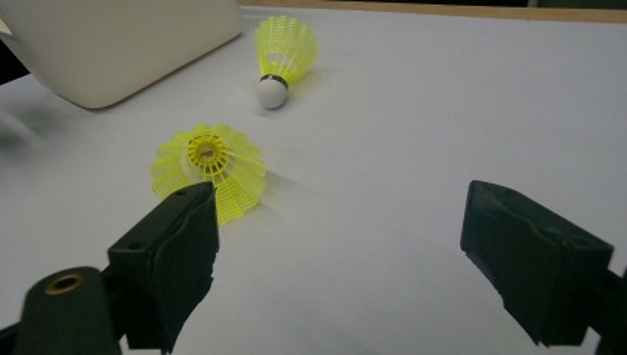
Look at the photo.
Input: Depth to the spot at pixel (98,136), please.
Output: 31.2 centimeters
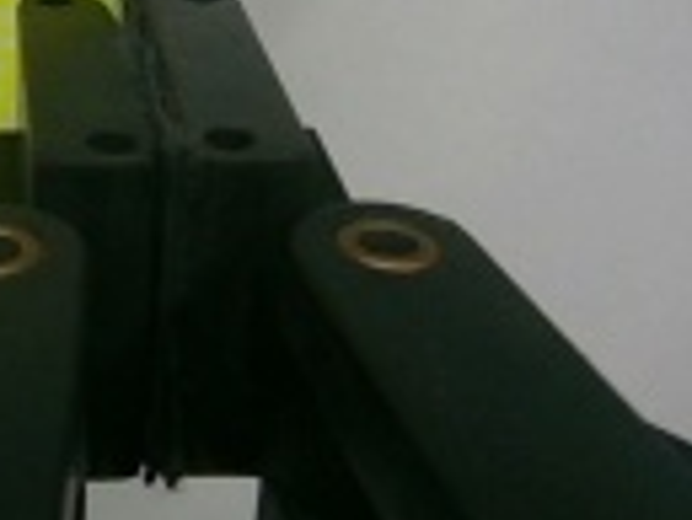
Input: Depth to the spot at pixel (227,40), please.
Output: 10.3 centimeters
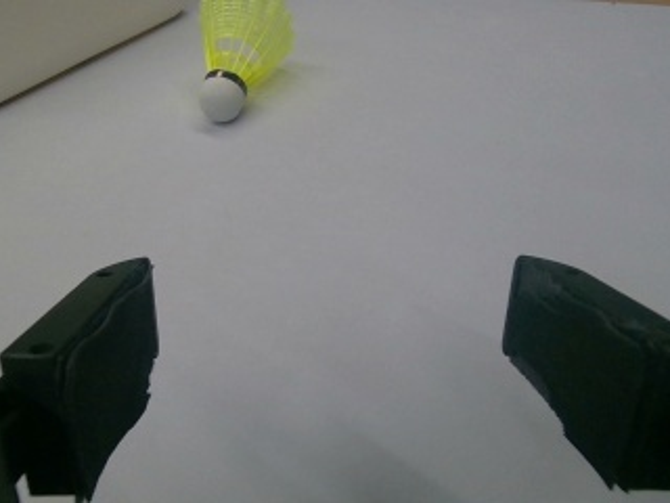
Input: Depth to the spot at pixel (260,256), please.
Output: 19.2 centimeters
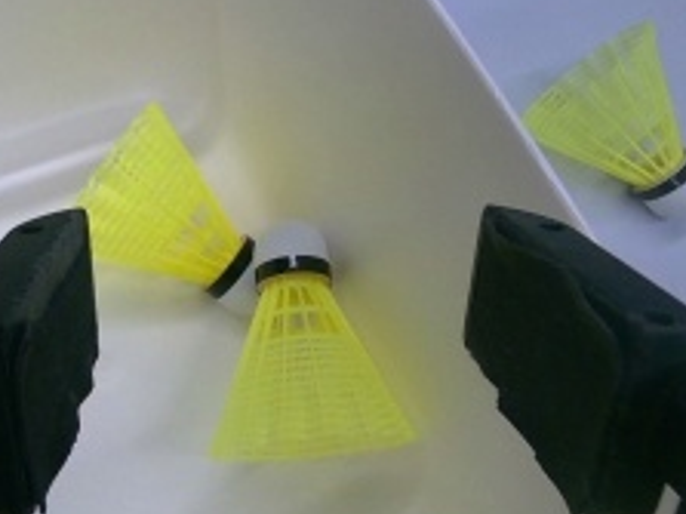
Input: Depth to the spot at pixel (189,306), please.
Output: 25.7 centimeters
